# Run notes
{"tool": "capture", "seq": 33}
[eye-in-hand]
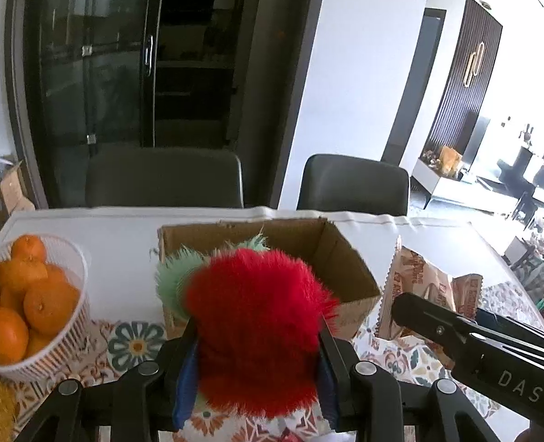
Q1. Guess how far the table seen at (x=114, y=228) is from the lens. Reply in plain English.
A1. I'd say 51.9 cm.

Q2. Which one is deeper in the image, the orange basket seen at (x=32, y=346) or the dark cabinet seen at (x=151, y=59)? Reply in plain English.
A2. The dark cabinet is farther.

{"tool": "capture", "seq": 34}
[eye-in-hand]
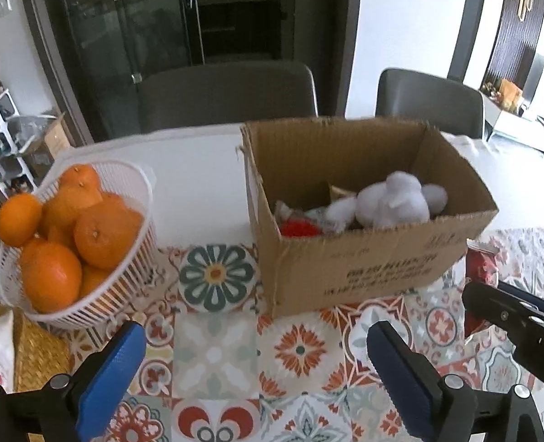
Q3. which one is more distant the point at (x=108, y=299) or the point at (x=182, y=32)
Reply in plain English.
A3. The point at (x=182, y=32) lies farther out.

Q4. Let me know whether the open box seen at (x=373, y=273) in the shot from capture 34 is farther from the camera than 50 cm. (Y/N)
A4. N

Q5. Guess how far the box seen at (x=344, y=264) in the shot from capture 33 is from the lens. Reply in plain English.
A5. 36.7 cm or so.

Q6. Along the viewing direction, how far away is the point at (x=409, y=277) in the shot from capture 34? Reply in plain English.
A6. It's 27.8 cm away.

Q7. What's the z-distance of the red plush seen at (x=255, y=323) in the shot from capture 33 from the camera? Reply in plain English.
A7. Its depth is about 8.7 cm.

